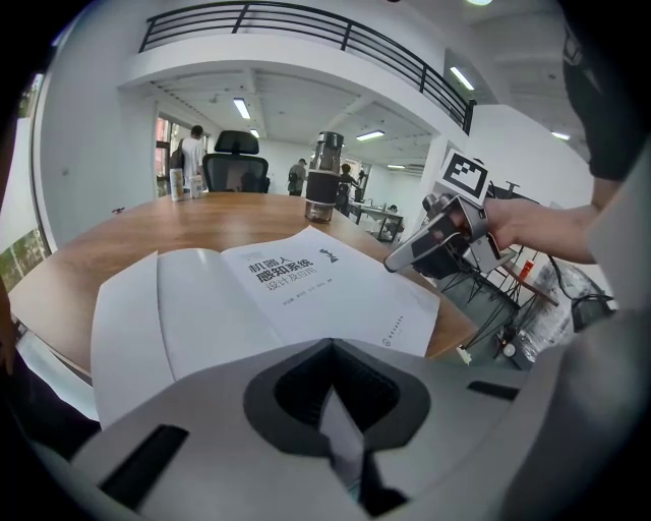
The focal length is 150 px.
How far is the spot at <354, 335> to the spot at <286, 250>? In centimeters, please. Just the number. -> 16.3
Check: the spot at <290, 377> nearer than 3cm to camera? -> No.
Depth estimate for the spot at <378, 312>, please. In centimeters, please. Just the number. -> 15.7
